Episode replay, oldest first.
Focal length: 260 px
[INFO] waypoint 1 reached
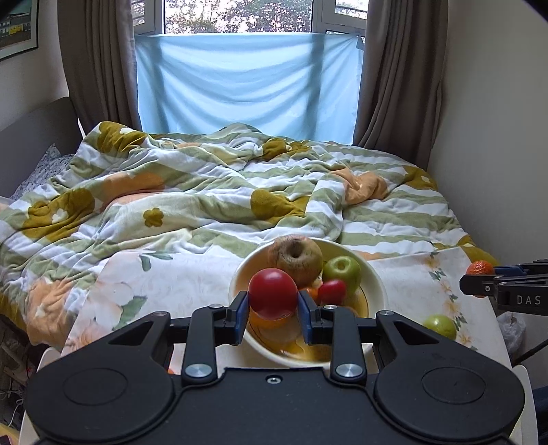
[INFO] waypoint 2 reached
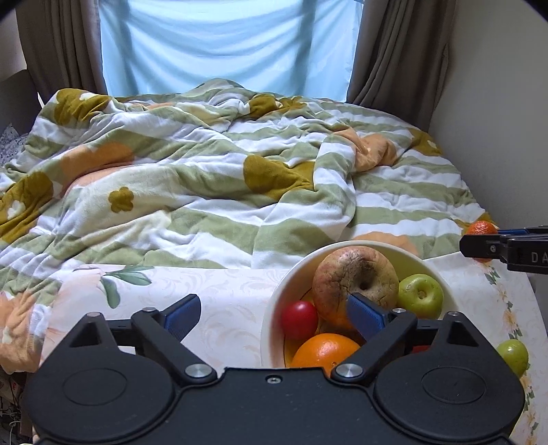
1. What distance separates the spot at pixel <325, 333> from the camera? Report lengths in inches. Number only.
7.4
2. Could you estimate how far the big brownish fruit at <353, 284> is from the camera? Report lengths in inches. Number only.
7.0
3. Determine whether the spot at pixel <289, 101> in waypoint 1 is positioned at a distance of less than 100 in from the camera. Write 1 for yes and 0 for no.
1
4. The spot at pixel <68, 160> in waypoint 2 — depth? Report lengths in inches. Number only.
20.9
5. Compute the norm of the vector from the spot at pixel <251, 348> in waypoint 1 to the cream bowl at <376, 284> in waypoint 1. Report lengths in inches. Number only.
7.2
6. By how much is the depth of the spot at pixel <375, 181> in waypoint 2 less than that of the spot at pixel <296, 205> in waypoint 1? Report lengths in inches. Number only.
4.9
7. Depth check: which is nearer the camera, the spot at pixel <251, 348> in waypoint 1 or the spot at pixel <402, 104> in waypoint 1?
spot at pixel <251, 348> in waypoint 1
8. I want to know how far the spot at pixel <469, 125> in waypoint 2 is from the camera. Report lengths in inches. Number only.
30.3
